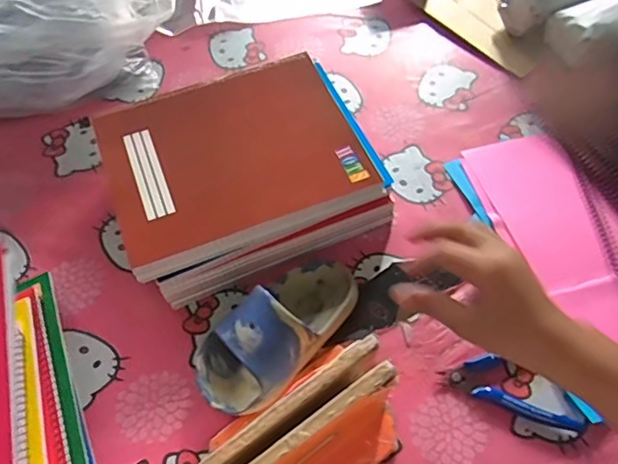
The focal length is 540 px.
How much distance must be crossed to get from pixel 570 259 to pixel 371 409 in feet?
0.86

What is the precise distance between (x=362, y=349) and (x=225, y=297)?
0.19 m

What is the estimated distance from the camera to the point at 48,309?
515 millimetres

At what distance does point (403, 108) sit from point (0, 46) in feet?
1.55

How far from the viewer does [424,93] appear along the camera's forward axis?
27.56 inches

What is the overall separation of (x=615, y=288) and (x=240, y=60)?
529mm

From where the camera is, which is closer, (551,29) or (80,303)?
(80,303)

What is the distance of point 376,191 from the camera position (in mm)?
538

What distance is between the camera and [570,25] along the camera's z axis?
67.8 centimetres

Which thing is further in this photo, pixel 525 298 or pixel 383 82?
pixel 383 82

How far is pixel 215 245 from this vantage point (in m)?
0.50

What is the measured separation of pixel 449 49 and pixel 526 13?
107mm

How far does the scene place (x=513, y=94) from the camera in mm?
685

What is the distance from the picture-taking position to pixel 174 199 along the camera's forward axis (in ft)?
1.70

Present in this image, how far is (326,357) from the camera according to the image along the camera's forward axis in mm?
505

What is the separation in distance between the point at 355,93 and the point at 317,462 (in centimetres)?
45.0

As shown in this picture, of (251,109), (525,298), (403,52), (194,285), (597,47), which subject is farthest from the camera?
(403,52)

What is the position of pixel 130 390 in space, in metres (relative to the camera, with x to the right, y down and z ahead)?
(-0.165, 0.146, 0.498)

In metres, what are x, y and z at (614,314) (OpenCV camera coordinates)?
(0.298, 0.081, 0.526)

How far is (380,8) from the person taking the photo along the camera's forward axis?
797 mm

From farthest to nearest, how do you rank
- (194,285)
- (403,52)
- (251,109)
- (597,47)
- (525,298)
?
(403,52), (597,47), (251,109), (194,285), (525,298)

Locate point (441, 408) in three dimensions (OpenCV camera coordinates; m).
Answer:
(0.120, 0.159, 0.486)
